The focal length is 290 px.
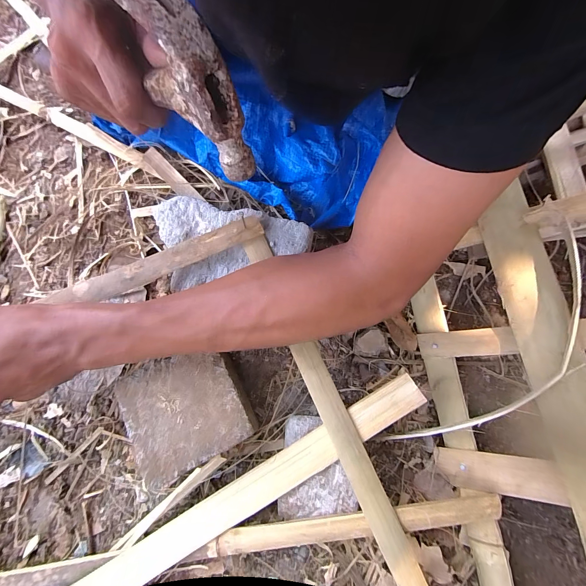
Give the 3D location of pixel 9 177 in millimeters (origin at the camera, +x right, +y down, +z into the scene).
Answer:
(-403, -164, 419)

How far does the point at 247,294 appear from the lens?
0.229 m

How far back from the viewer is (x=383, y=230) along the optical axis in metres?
0.194

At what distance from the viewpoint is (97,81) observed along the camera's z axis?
19.1 centimetres

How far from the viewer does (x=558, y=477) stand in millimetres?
236

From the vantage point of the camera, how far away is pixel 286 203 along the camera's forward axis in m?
0.337

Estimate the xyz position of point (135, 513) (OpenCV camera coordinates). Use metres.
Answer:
(-0.155, 0.217, 0.290)

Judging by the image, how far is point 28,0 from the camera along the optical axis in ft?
1.668

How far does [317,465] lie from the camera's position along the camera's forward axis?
0.268 meters

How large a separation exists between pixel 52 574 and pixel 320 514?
0.251 m

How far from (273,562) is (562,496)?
0.253 meters

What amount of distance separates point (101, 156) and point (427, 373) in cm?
51.0

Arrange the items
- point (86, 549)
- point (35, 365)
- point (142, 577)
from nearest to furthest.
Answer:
1. point (35, 365)
2. point (142, 577)
3. point (86, 549)

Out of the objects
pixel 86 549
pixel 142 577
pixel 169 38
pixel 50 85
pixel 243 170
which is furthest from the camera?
pixel 50 85

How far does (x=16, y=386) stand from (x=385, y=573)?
353 millimetres

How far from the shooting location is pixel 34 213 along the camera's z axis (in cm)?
39.8

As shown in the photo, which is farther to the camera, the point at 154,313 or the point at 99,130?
the point at 99,130

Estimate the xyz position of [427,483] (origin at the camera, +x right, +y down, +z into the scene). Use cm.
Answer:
(13.2, 18.8, 29.0)

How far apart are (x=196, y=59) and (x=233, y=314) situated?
154 millimetres

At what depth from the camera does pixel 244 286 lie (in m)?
0.232

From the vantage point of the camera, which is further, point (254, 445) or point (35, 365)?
point (254, 445)

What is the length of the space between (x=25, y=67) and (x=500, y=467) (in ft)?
2.731
